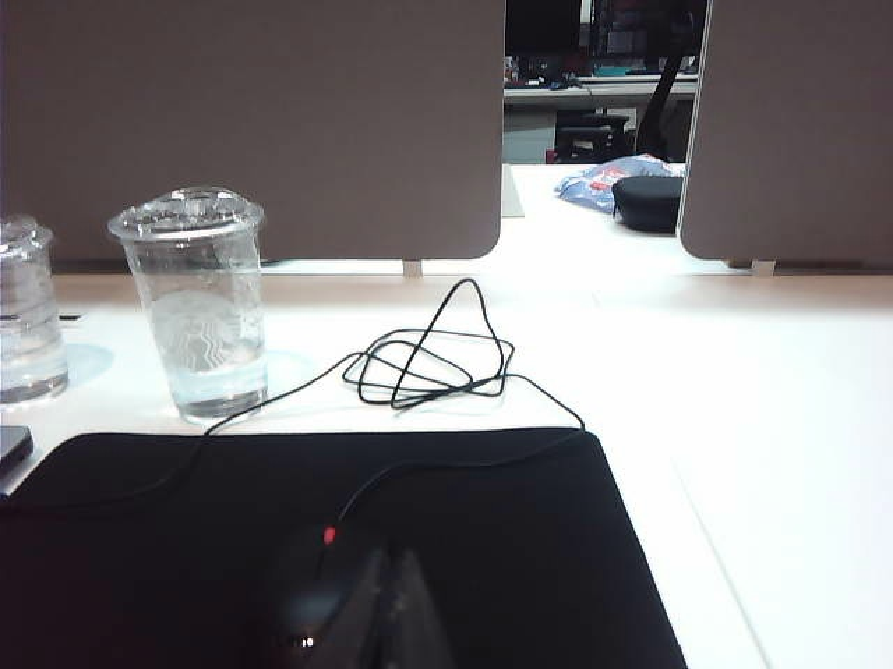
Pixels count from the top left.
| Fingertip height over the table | 17.5 centimetres. |
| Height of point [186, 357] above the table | 5.5 centimetres. |
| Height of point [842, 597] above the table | 0.0 centimetres. |
